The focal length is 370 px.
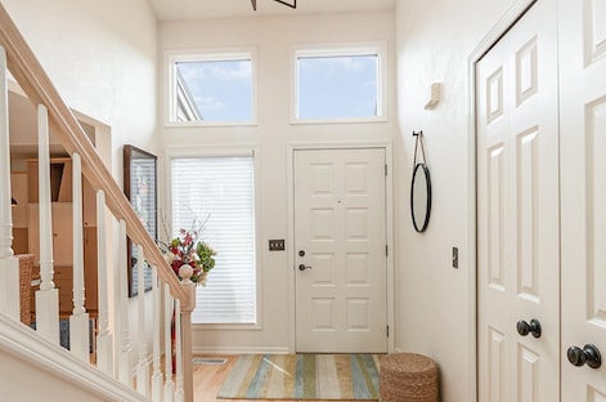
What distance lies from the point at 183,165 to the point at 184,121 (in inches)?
17.4

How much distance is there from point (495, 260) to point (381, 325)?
2.21m

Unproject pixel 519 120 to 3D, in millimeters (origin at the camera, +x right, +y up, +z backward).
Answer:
(838, 308, -1446)

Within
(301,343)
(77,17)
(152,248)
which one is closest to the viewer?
(152,248)

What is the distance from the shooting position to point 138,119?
11.2ft

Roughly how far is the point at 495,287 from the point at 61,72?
2781mm

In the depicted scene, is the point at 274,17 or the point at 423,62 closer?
the point at 423,62

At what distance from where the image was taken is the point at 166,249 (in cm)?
352

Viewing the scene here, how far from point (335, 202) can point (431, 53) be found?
163 cm

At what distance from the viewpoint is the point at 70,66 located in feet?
8.23

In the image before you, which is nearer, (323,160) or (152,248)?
(152,248)

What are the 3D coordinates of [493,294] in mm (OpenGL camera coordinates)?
(862, -424, -1641)

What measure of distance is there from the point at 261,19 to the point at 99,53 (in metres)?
1.62

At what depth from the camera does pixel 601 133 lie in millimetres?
1027

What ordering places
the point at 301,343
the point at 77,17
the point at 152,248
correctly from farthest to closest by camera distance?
the point at 301,343 > the point at 77,17 > the point at 152,248

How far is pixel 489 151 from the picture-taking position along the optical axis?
1698 millimetres

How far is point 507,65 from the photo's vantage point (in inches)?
61.2

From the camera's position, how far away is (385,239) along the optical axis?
3.64m

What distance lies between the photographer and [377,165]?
145 inches

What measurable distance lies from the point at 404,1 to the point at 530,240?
2710 mm

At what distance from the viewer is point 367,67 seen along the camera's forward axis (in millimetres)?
3831

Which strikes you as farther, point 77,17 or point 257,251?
point 257,251

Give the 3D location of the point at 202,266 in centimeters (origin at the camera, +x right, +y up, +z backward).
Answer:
(-87, -57, -321)
